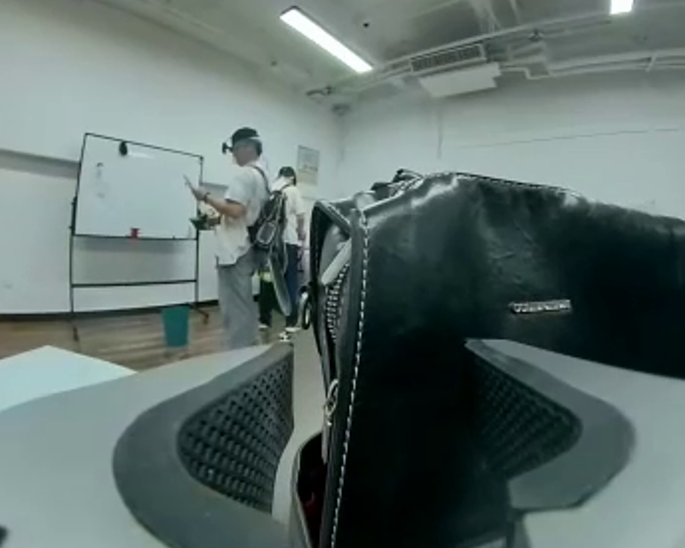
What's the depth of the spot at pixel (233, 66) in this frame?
3.13 meters
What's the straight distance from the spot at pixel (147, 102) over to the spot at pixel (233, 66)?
1.22 meters
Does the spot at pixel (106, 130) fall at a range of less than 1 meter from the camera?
No
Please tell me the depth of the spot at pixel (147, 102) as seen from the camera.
2.55 meters
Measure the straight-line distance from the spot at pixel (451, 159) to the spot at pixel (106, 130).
4.05 meters
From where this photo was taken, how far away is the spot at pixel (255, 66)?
3.35 meters
